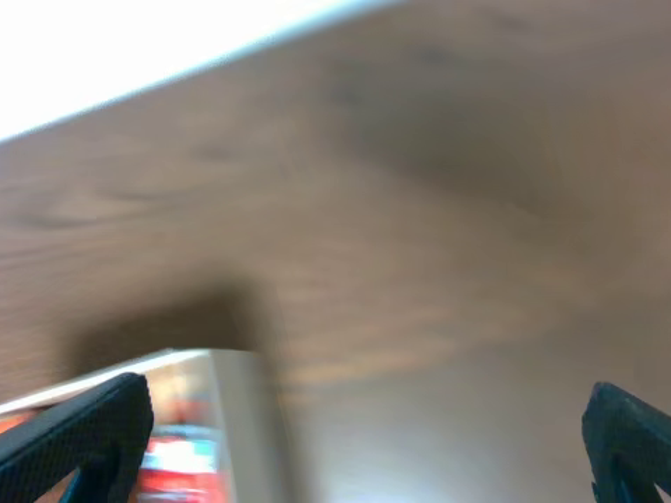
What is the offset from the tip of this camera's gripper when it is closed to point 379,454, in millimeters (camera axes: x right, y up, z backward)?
(29, -121, -251)

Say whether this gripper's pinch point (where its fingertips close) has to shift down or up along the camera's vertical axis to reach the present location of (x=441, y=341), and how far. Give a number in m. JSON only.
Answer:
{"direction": "down", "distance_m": 0.037}

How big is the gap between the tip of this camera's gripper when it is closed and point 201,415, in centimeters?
25.1

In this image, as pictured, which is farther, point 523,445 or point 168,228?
point 168,228

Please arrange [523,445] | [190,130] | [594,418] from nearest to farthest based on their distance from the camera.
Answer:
[594,418] → [523,445] → [190,130]

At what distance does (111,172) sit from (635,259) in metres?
0.470

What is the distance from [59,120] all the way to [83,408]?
0.488 m

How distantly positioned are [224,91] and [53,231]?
21.2cm

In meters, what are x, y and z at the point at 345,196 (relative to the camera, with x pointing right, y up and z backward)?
(0.010, 0.048, -0.396)

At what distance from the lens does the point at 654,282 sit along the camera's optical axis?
329 millimetres

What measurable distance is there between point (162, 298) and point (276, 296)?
0.344ft

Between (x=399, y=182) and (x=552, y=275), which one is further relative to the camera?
(x=399, y=182)

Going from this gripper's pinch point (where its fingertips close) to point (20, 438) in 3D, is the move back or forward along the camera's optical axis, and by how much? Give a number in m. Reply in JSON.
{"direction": "back", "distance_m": 0.022}

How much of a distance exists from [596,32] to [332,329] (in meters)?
0.344

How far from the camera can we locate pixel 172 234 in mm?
423

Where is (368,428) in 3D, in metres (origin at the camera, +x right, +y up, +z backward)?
(0.026, -0.137, -0.351)

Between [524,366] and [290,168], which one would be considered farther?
[290,168]

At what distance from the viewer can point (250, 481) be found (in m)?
0.344

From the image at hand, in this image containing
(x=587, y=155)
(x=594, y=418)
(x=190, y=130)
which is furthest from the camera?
(x=190, y=130)

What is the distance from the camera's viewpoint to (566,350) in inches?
13.08

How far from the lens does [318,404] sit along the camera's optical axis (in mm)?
363

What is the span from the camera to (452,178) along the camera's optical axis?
38.0 centimetres

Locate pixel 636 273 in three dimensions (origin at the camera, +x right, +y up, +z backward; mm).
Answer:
(231, -17, -333)

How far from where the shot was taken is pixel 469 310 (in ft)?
1.161

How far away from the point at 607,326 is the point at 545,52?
240mm

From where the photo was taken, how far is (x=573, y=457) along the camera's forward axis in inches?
12.45

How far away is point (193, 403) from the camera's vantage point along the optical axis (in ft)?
1.033
